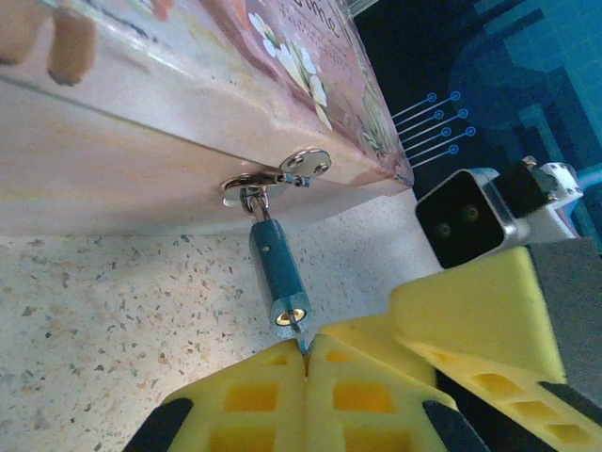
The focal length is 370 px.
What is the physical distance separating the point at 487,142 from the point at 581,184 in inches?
6.46

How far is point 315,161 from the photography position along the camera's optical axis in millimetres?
112

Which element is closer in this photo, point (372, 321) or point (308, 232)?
point (372, 321)

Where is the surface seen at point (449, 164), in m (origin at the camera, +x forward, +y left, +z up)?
(0.704, -0.286, 0.118)

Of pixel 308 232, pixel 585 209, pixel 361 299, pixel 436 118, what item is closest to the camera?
pixel 308 232

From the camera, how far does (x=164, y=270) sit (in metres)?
0.146

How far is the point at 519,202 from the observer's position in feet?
0.537

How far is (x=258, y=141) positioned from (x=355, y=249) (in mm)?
252

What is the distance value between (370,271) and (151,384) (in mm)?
245

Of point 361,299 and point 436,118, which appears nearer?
point 361,299

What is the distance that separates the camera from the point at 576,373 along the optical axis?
0.256ft

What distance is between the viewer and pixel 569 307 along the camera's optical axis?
0.088 metres

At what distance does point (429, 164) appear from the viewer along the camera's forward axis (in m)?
0.721

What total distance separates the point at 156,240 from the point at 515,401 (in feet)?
0.432

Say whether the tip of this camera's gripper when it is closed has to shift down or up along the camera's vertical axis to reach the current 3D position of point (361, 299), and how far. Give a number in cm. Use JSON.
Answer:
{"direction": "down", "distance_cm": 2.7}

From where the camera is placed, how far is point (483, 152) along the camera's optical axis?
0.674 metres

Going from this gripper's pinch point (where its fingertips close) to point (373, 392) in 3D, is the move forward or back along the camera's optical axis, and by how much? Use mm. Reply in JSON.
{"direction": "back", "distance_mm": 22}

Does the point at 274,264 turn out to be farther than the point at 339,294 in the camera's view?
No

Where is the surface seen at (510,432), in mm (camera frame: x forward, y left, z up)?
(136, -79, -78)

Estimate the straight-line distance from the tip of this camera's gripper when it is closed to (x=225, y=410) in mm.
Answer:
32

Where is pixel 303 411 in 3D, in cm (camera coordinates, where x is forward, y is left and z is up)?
(6.1, 0.0, -3.1)

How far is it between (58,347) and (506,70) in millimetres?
766

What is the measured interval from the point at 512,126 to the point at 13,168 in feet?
2.441

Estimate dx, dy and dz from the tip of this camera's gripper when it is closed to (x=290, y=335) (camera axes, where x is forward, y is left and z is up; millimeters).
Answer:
(1, 4, 6)

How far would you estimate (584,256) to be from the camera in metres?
0.102

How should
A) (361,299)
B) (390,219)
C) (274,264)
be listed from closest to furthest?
1. (274,264)
2. (361,299)
3. (390,219)

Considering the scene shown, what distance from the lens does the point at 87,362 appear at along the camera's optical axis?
110 millimetres
